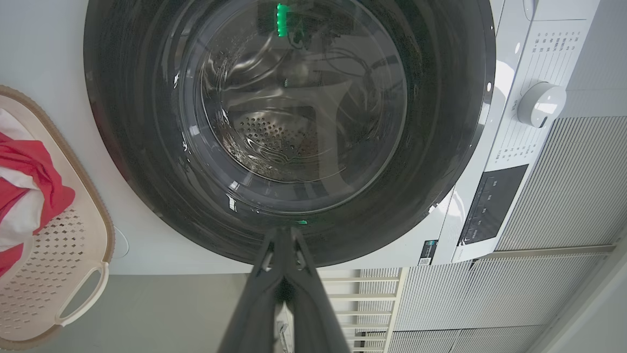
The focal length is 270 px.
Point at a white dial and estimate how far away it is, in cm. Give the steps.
Location: (542, 103)
Opposite edges: (524, 95), (559, 113)
Span in the image = √((559 − 524)² + (113 − 95)²) = 39 px
Real span ≈ 5.0 cm
Distance from the camera = focal length × real span / span in the image = 270 × 5.0 / 39 = 34.6 cm
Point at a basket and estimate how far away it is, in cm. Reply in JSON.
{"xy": [8, 315], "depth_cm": 32.8}
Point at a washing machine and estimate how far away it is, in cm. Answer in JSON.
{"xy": [338, 118], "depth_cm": 37.1}
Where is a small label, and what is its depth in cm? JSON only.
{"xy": [429, 244], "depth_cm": 46.0}
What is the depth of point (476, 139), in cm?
31.4
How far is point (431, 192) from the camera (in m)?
0.360
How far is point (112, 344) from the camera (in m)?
0.610
